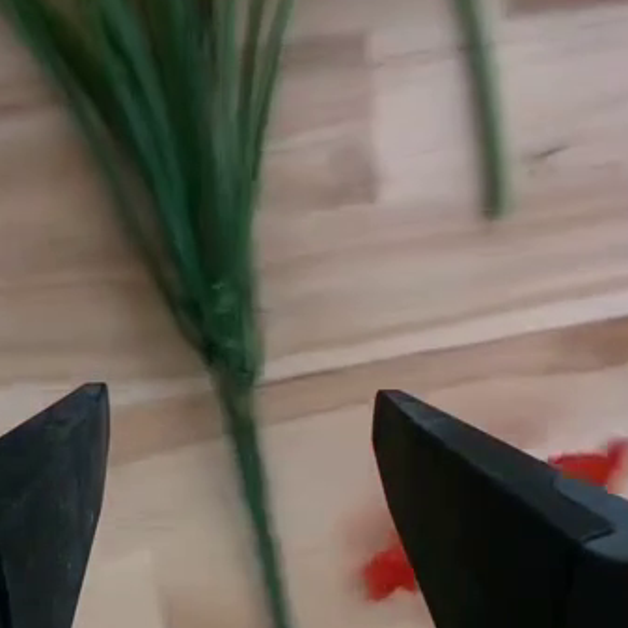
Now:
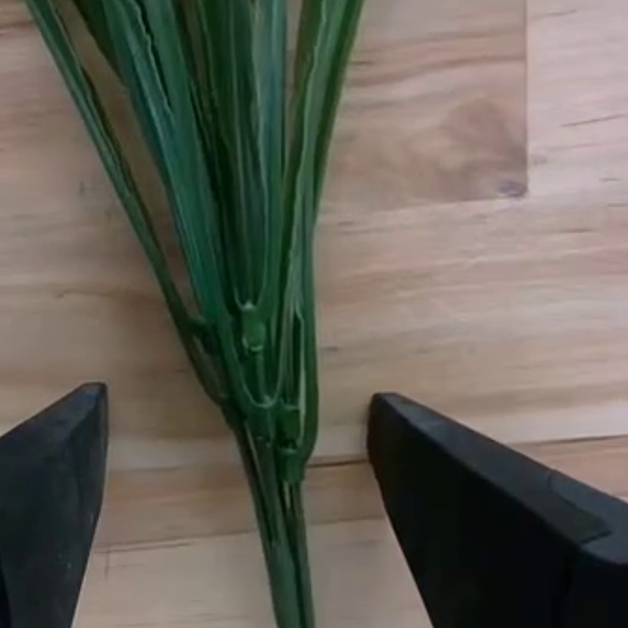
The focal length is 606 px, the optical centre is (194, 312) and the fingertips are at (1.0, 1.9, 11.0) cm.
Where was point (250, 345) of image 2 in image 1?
[220, 309]
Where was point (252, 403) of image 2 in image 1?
[217, 346]
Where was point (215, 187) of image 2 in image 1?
[190, 212]
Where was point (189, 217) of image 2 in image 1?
[178, 234]
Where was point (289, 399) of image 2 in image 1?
[240, 341]
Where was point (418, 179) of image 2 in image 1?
[312, 195]
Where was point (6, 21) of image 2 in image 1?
[33, 99]
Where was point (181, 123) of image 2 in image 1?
[173, 176]
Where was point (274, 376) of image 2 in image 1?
[237, 327]
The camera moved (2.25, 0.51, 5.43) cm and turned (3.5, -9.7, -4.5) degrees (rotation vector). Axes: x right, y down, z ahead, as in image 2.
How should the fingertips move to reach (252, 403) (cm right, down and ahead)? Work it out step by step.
Same point in image 1: (217, 346)
Lens distortion: small
With the camera's turn undone = (217, 346) rotated by (-3.5, 9.7, 4.5) degrees = (317, 390)
Shift in x = 317 - 252 = 65 px
Pixels from centre = 317 - 194 = 123 px
Depth = (focal length · move right - pixels from centre · move ahead) / shift = (606 · 2.25 - 123 · 5.43) / 65 = (1363.5 - 667.89) / 65 = 695.61 / 65 = 10.7 cm
Right of the camera = (x - centre x) · depth / focal length = (252 - 194) · 10.7 / 606 = 1.0 cm
Down from the camera = (y - centre y) · depth / focal length = (403 - 312) · 10.7 / 606 = 1.6 cm
Offset = (right, down, depth) - fingertips = (1.0, 1.6, 10.7) - (1.0, 1.9, 11.0) = (0.0, -0.3, -0.3) cm
Is that point where the fingertips would close? yes
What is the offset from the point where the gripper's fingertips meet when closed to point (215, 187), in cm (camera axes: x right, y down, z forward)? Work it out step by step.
Same point in image 1: (190, 212)
Lens distortion: small
With the camera's turn undone = (190, 212) rotated by (-3.5, 9.7, 4.5) degrees = (300, 253)
Shift in x = 300 - 215 = 85 px
Pixels from centre = 300 - 194 = 106 px
Depth = (focal length · move right - pixels from centre · move ahead) / shift = (606 · 2.25 - 106 · 5.43) / 85 = (1363.5 - 575.58) / 85 = 787.92 / 85 = 9.3 cm
Right of the camera = (x - centre x) · depth / focal length = (215 - 194) · 9.3 / 606 = 0.3 cm
Down from the camera = (y - centre y) · depth / focal length = (187 - 312) · 9.3 / 606 = -1.9 cm
Offset = (right, down, depth) - fingertips = (0.3, -1.9, 9.3) - (1.0, 1.9, 11.0) = (-0.7, -3.8, -1.7) cm
Is that point where the fingertips would close? no
